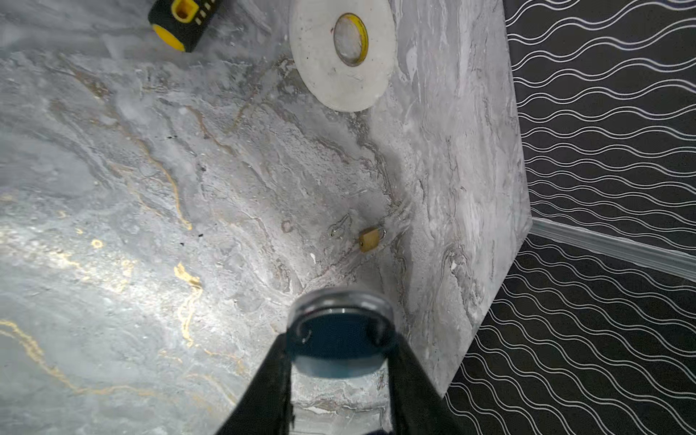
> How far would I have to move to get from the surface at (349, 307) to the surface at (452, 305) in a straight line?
About 52.2 cm
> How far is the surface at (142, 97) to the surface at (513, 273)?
About 89.0 cm
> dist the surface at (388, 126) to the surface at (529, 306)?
About 67.0 cm
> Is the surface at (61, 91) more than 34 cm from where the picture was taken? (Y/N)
N
